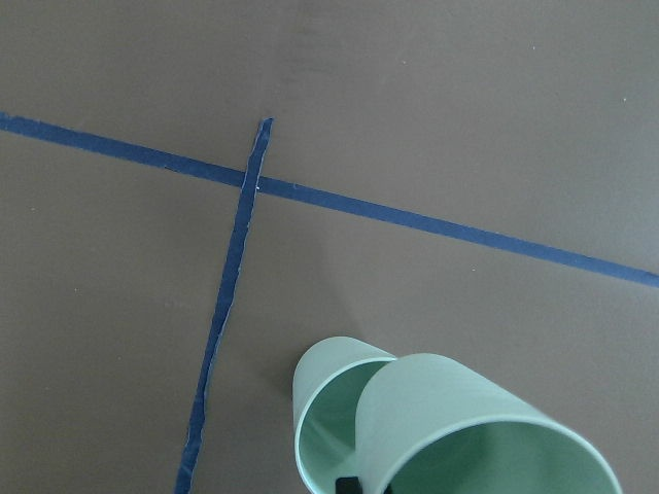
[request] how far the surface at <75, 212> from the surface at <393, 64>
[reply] Around 20.6 centimeters.
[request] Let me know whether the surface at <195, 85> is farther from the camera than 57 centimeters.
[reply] No.
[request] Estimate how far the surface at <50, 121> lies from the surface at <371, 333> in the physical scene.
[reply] Around 22.0 centimeters.
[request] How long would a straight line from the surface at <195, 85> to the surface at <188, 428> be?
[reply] Around 20.2 centimeters.
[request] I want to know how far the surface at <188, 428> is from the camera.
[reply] Around 29.9 centimeters.
